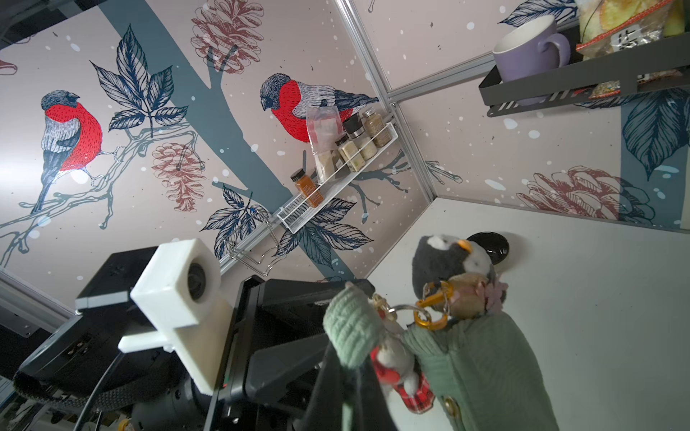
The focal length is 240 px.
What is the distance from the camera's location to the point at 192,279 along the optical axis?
0.396 feet

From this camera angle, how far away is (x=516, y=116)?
2.044ft

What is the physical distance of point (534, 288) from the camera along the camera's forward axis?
551 mm

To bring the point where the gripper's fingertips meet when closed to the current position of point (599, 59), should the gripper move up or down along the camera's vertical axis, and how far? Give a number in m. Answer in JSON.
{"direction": "up", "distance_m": 0.238}

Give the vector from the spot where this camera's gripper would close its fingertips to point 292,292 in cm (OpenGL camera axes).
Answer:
(-4.0, -0.3, -8.0)

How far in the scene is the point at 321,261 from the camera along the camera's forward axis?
868 millimetres

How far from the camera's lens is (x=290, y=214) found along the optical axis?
724 mm

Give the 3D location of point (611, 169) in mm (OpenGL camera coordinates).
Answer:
(598, 91, -544)

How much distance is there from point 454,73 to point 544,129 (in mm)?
258

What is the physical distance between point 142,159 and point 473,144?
91.3cm

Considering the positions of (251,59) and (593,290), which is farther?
(251,59)

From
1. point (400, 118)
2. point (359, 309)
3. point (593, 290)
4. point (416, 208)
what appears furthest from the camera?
point (416, 208)

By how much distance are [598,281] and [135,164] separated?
1051 millimetres

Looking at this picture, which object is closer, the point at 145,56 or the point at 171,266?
the point at 171,266

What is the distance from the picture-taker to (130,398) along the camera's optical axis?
0.550ft

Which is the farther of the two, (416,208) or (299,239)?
(416,208)

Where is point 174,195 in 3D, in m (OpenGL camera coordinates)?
(-0.445, 0.041, -0.625)

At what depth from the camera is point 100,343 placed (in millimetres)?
155

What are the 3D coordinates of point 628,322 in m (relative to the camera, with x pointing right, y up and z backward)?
(0.500, -0.182, -0.428)

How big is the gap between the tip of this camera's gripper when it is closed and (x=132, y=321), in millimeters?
107

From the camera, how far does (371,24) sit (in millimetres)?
733

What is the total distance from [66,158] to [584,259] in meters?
1.146

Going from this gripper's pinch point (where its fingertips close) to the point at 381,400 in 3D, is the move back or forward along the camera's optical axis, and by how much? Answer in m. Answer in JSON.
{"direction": "back", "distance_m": 0.030}

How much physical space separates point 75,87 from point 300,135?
49.2 centimetres

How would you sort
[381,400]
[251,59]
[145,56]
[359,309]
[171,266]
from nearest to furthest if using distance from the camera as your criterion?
[381,400], [359,309], [171,266], [145,56], [251,59]

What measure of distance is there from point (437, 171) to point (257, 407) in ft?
3.069

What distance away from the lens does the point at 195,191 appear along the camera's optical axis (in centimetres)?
64.7
